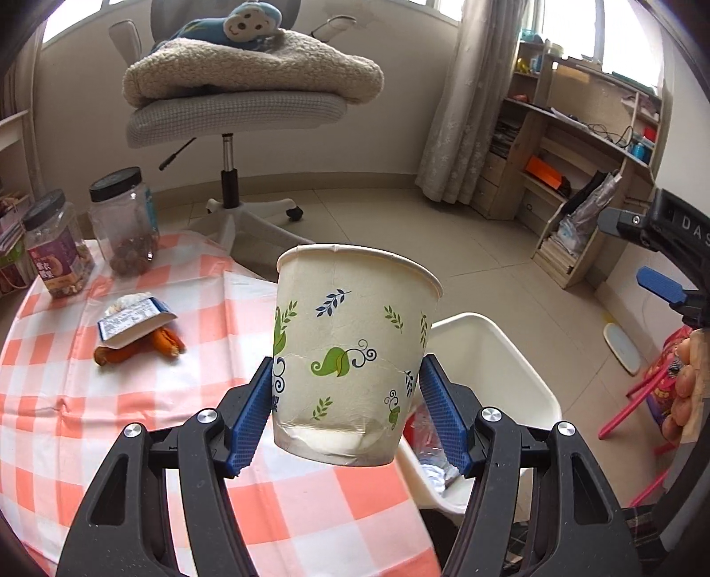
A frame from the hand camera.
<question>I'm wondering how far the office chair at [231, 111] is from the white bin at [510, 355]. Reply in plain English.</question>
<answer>Roughly 58.3 cm.</answer>
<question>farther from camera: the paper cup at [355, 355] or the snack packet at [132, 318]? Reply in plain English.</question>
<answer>The snack packet lies farther out.</answer>
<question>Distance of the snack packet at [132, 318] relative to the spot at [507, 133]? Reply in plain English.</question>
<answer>~166.4 cm</answer>
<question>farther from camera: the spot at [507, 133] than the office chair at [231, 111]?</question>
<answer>Yes.</answer>
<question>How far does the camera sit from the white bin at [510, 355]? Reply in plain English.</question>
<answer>Its depth is about 33.8 cm.</answer>
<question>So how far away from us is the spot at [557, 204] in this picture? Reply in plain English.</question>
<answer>Approximately 107.9 cm.</answer>
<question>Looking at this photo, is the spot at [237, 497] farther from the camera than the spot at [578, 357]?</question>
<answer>No.</answer>
